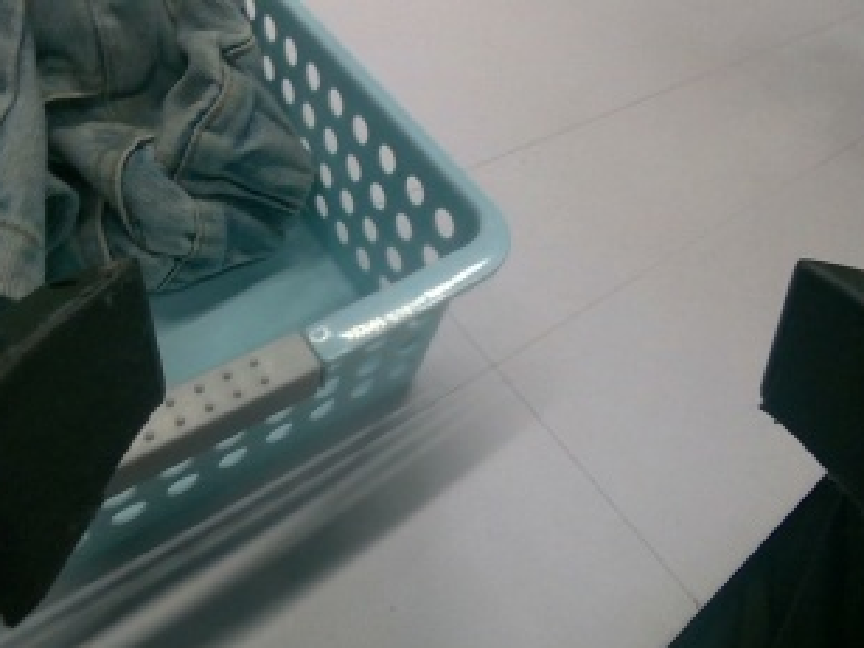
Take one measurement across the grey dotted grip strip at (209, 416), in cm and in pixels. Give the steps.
Physical size: about 1.4 cm
Edge pixels: (191, 379), (221, 439)
Size in pixels = sqrt((221 - 191)^2 + (439 - 379)^2) = 67 px
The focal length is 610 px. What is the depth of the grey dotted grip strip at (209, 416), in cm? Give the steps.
Depth = focal length * physical size / size in pixels = 610 * 1.4 / 67 = 12.7 cm
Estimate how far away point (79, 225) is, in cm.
19.8
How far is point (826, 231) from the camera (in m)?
0.323
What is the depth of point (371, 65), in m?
0.332
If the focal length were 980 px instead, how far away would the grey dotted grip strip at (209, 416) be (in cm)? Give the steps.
Depth = focal length * physical size / size in pixels = 980 * 1.4 / 67 = 20.5 cm
